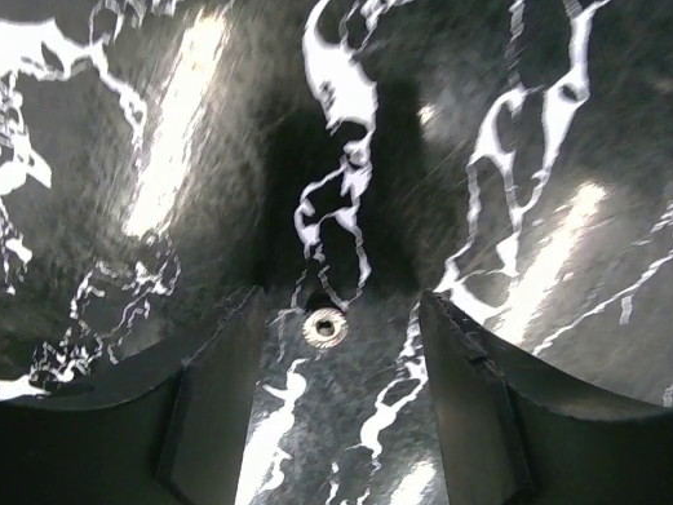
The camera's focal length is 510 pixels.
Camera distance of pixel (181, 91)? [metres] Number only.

0.134

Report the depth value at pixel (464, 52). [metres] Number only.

0.132

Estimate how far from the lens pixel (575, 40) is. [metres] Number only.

0.131

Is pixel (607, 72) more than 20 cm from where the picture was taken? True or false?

False

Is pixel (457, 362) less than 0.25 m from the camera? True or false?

True

